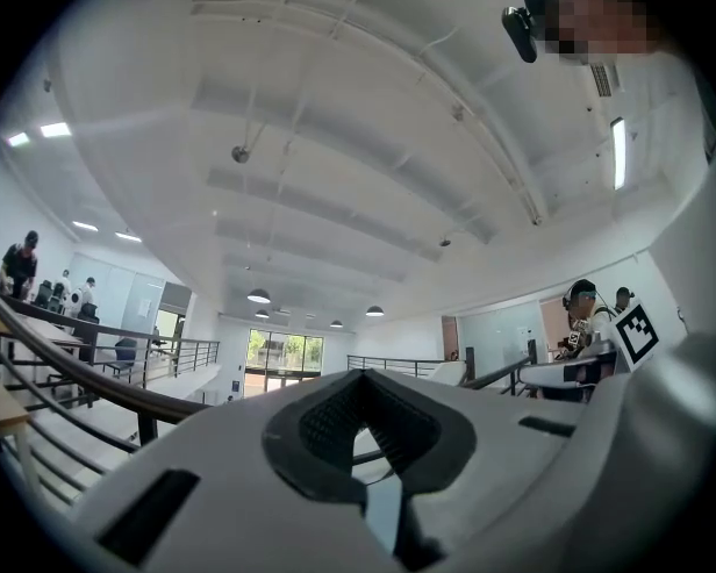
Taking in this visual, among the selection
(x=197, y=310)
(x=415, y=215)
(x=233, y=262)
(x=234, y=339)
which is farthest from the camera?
(x=234, y=339)

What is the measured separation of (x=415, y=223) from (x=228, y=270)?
225.50 inches

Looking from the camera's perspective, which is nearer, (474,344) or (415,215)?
(415,215)

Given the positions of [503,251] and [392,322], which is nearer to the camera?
[503,251]

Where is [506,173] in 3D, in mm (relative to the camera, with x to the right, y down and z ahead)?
(2202, -1678, 1863)

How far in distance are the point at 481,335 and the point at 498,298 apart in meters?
2.352

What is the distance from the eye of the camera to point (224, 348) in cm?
561.8

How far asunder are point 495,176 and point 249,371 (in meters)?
9.111

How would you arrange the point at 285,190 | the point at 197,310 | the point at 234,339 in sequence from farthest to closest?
the point at 234,339
the point at 197,310
the point at 285,190

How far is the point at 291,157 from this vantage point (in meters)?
2.208

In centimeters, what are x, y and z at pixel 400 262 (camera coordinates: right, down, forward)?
(122.6, -70.7, 496.8)

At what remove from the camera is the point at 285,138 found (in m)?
1.894

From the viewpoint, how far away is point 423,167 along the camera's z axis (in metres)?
2.269

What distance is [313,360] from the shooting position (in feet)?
23.212

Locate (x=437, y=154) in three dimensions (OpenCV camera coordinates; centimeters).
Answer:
(112.9, -188.9, 201.6)

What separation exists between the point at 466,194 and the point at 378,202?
162.2cm

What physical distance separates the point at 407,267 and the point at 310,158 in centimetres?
396.8

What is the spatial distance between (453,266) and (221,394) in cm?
898.7

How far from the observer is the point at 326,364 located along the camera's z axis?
690.3 centimetres

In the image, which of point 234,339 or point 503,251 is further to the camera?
point 234,339

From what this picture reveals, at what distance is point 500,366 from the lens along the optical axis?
13.575 feet

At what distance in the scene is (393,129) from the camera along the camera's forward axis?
177.3cm

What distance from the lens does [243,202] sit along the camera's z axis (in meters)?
2.968
